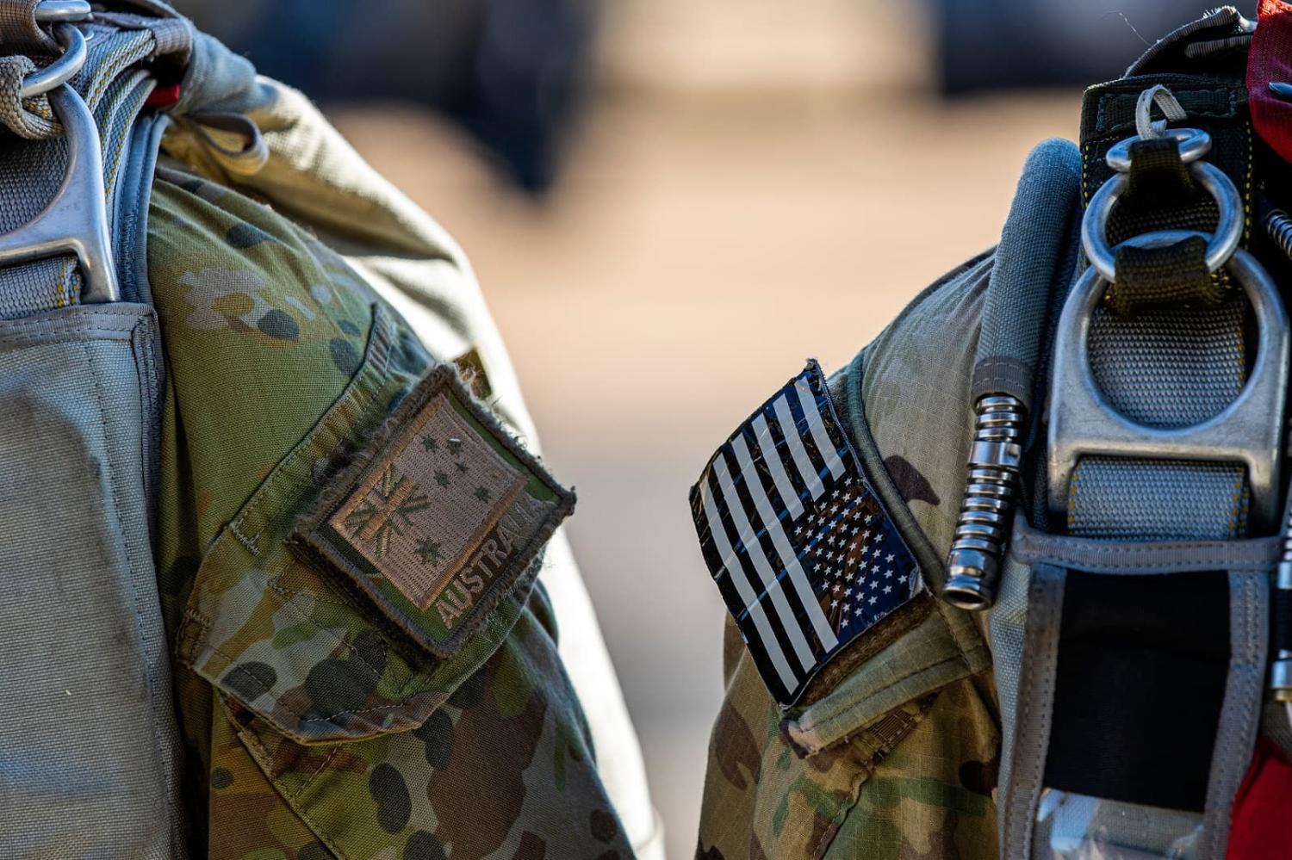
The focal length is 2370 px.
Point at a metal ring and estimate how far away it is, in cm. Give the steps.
Pixel: (1214, 245)
Edges: (1082, 232), (1242, 208)
Apparent span = √((1242 − 1082)² + (232 − 208)²) = 162 px
Physical span ≈ 4.3 cm
Depth = focal length × physical span / apparent span = 2370 × 4.3 / 162 = 62.9 cm
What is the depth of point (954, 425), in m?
0.67
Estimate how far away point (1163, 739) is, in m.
0.61
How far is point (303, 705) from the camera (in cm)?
71.1
